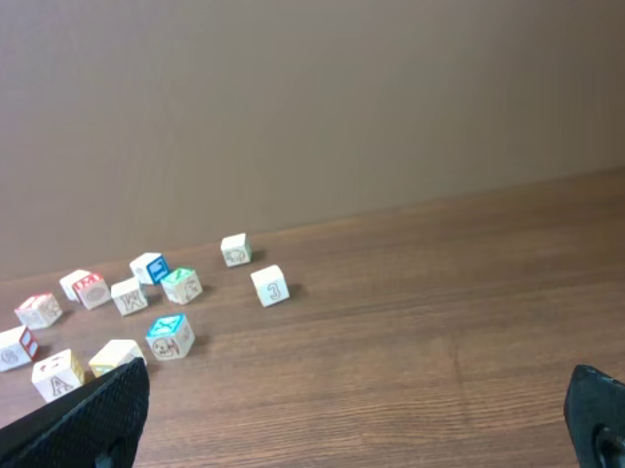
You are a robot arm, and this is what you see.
distance from fingertips to the pale cube at (271, 285), in centimetres?
37.2
How far away does the football cube at (169, 334) sit from the point where this was shot, in centimetres?
39.9
How far left/right must the TCP travel to sit in line with the football cube at (169, 334), in centimetres? Positive means right.
-17.5
